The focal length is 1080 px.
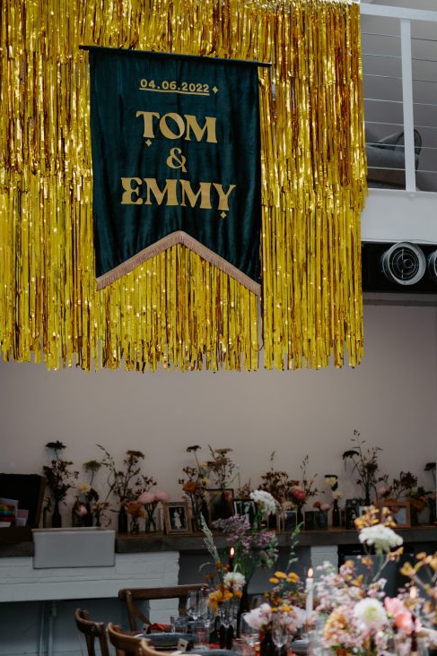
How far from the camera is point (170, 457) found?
8.64 metres

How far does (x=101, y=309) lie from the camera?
552 cm

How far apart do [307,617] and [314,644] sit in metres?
0.19

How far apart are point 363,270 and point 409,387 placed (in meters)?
3.67

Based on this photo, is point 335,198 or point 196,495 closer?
point 335,198

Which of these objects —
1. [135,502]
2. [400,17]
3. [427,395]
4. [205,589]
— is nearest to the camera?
[205,589]

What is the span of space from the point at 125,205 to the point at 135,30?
0.96 m

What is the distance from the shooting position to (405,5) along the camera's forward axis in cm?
745

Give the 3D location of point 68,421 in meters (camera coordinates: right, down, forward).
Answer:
(-1.17, 0.73, 8.40)

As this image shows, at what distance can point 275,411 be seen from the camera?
29.5ft

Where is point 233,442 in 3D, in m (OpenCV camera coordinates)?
(0.13, 0.94, 8.85)

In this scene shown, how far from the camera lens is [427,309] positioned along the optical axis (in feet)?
31.3

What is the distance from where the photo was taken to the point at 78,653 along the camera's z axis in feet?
26.4

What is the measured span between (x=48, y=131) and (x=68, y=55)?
0.44 meters

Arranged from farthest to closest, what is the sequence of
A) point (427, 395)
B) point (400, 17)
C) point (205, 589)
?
1. point (427, 395)
2. point (400, 17)
3. point (205, 589)

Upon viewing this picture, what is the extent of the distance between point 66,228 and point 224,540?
3303 mm

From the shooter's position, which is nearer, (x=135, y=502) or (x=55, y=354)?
(x=55, y=354)

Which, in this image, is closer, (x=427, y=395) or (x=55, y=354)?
(x=55, y=354)

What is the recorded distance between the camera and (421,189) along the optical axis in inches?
366

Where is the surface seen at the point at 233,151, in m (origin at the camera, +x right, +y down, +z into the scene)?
(0.08, -0.96, 5.88)

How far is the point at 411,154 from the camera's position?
5.98 metres

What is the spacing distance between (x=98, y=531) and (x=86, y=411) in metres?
1.24

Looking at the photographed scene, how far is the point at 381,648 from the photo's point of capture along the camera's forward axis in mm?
3599
